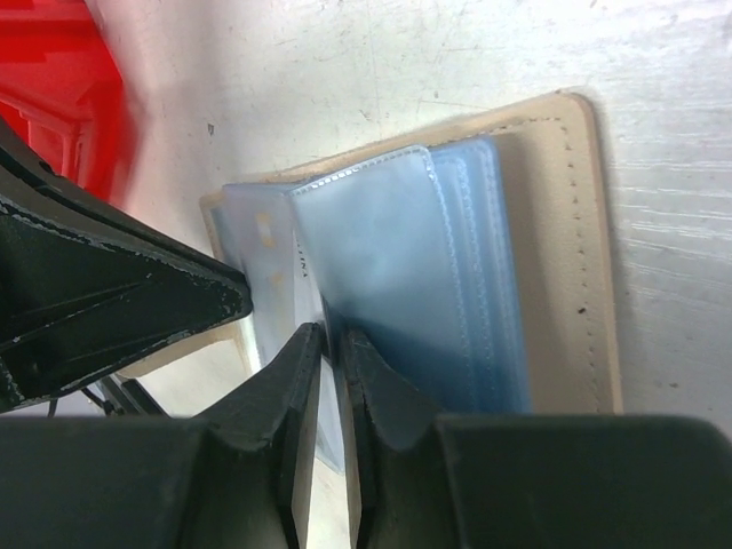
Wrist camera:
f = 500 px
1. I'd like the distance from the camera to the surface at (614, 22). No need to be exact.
8 centimeters, roughly.
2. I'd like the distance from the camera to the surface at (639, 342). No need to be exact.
9 centimeters, roughly.
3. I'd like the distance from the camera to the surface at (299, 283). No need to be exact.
16 centimeters, roughly.
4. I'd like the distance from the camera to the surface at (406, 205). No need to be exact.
11 centimeters, roughly.
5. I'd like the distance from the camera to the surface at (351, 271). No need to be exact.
14 centimeters, roughly.
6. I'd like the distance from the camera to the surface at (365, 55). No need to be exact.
12 centimeters, roughly.
